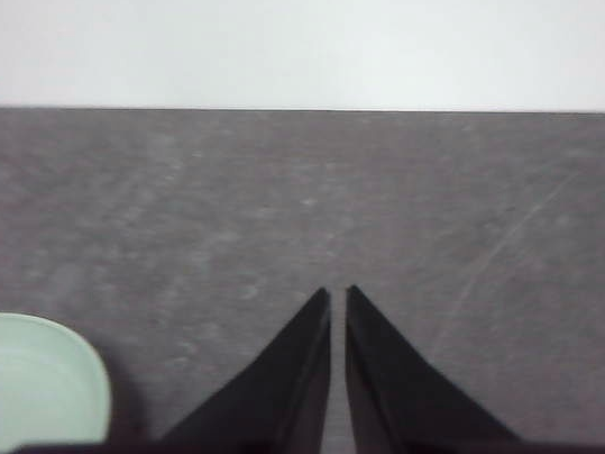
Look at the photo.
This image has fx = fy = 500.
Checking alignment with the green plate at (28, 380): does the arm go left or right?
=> My answer: left.
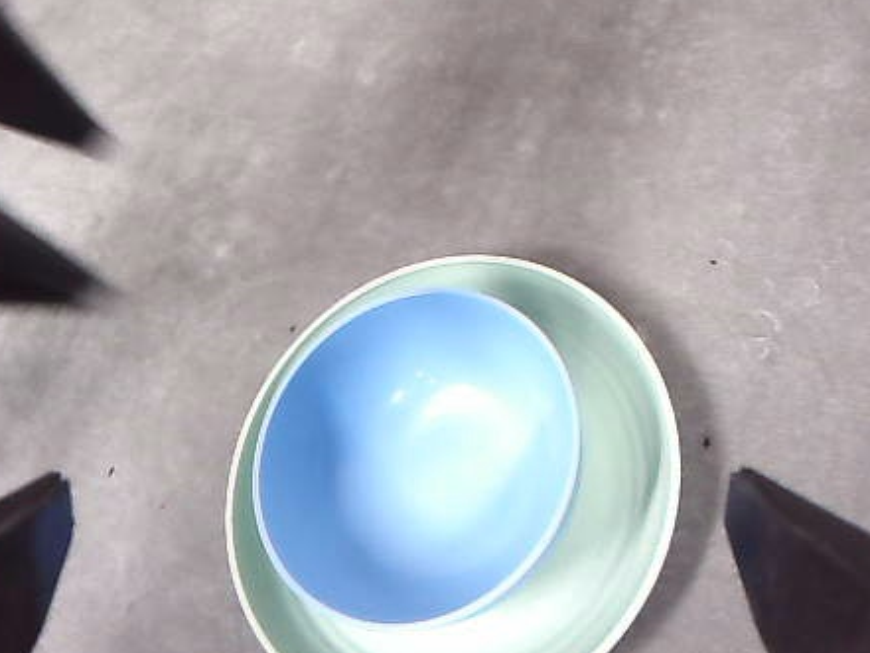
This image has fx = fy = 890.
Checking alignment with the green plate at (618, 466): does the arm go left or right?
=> My answer: right.
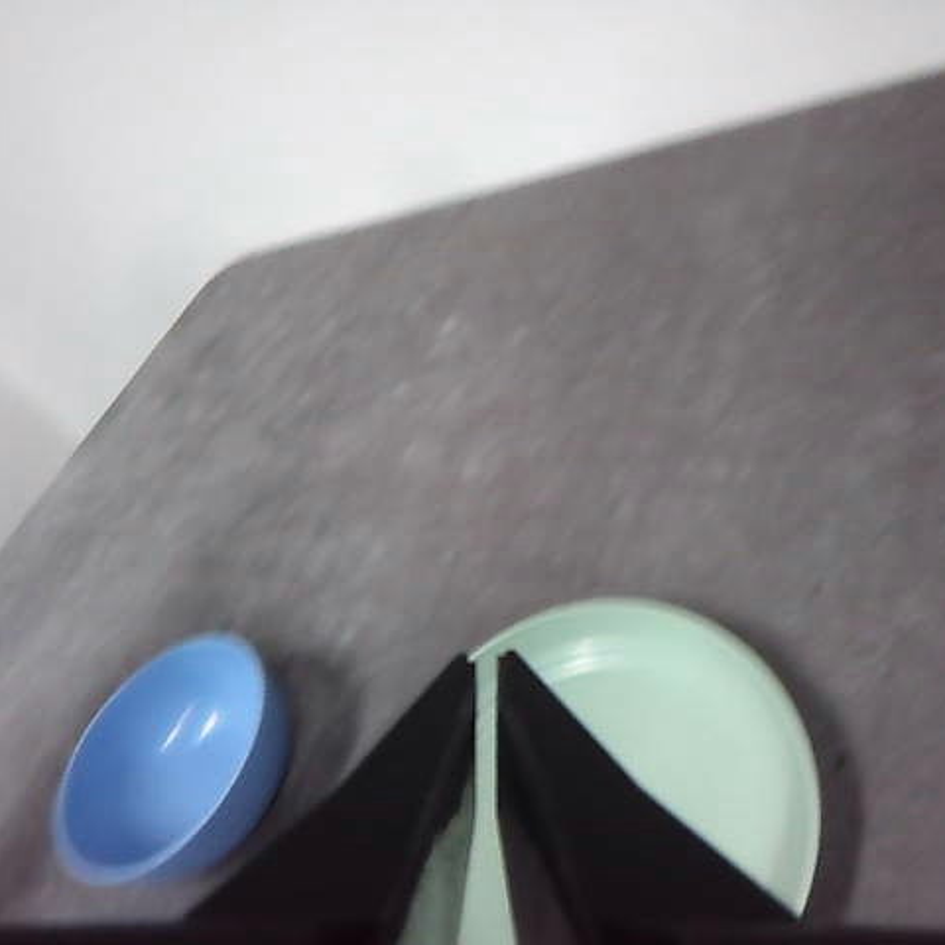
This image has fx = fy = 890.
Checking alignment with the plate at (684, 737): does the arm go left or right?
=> My answer: right.
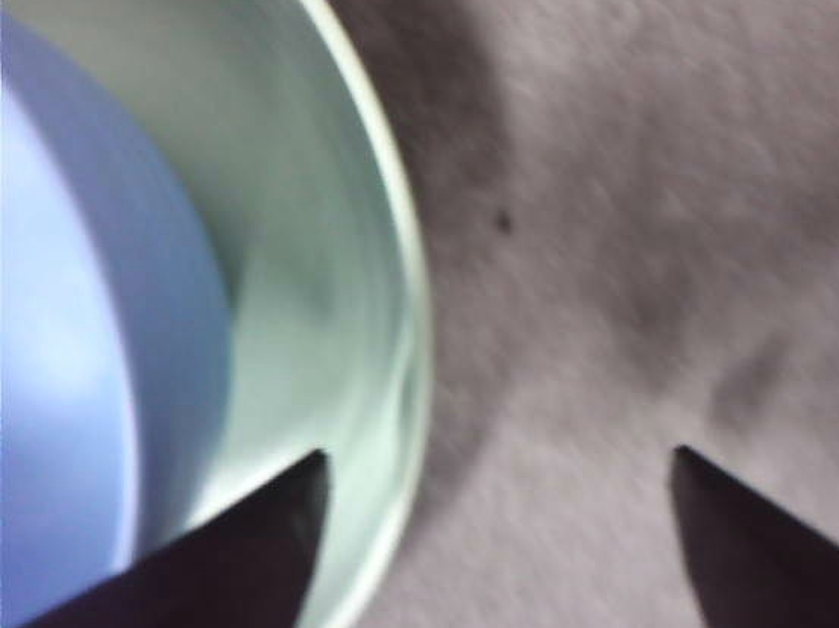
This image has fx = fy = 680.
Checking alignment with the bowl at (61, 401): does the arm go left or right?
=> My answer: left.
